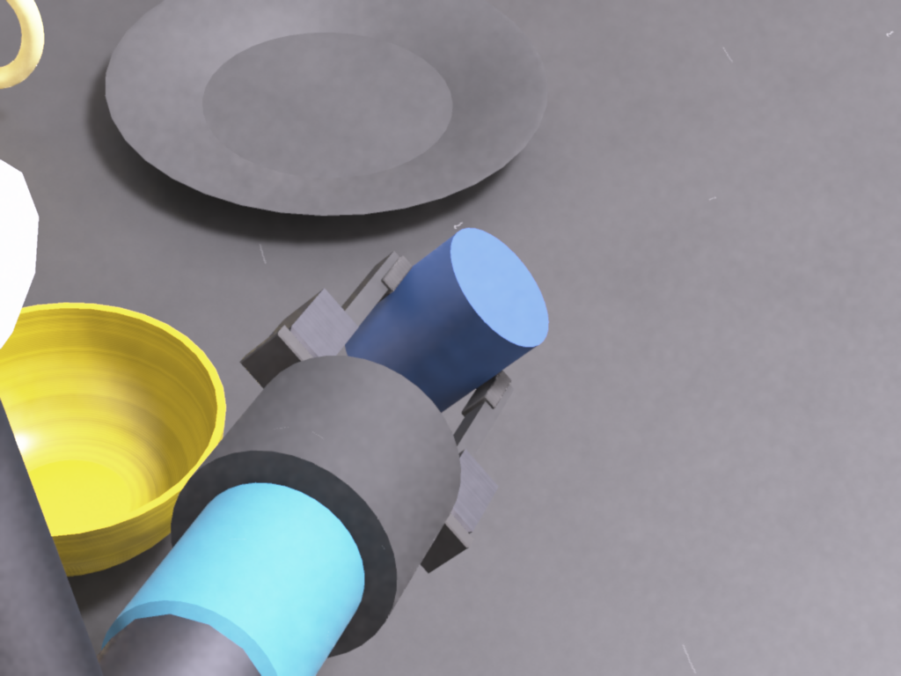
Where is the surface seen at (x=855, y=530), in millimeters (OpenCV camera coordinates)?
(160, 76, 818)

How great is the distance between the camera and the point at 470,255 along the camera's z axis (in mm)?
711

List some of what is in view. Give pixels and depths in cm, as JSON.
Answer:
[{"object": "cylinder", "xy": [456, 319], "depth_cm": 69.8}]

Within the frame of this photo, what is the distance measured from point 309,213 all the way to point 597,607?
0.795ft

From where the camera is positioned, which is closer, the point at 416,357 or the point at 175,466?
the point at 416,357

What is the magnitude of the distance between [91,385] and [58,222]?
135 mm

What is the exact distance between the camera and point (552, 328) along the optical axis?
2.954ft

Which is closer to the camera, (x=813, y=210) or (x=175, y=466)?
(x=175, y=466)

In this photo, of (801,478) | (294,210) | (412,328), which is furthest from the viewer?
(294,210)

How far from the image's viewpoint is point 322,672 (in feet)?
2.473

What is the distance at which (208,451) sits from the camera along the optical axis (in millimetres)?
761

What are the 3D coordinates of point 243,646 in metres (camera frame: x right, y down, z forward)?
(-0.053, 0.079, 0.529)

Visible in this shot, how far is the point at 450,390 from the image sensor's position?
2.357 ft

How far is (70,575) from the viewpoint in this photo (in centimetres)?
76.0

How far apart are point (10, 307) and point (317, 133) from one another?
0.554 m

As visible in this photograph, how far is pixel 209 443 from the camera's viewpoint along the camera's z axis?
764 mm

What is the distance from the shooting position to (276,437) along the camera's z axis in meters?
0.590

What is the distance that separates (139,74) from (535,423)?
0.947 ft
